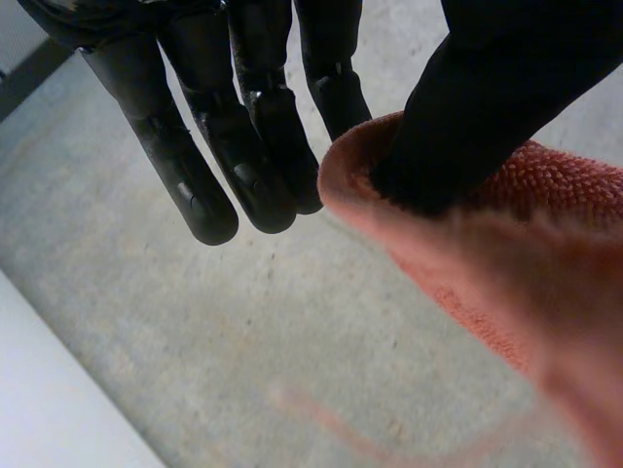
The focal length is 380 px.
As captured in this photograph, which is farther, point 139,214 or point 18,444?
point 139,214

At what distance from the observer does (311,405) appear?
0.693 meters

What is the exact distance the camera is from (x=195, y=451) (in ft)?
2.314

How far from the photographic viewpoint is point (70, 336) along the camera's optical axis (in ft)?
2.764

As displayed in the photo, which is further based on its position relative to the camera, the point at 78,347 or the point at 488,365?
the point at 78,347

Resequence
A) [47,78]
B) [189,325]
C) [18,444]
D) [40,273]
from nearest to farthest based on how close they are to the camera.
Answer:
[18,444] < [189,325] < [40,273] < [47,78]

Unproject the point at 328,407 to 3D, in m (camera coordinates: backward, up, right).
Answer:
(-0.686, -0.306, 0.029)

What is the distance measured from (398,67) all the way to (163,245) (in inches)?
27.72

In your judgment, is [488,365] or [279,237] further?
[279,237]

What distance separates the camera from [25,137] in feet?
3.606

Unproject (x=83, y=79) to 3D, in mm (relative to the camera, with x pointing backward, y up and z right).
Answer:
(-1140, 475, -690)

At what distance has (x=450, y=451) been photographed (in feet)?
2.047

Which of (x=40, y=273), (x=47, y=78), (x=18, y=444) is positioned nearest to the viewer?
(x=18, y=444)

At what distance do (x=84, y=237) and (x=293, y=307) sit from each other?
56.6 centimetres

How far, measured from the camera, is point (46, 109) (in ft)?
3.687

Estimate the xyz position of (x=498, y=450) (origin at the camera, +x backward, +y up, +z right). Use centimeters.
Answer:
(-61.1, -34.5, 30.1)

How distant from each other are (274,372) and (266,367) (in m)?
0.021

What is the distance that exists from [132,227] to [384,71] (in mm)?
719

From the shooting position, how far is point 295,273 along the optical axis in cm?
79.0

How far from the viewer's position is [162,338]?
0.798 meters

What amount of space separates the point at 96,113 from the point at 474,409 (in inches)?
46.31

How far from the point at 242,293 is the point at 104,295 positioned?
13.13 inches

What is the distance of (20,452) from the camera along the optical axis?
0.580m
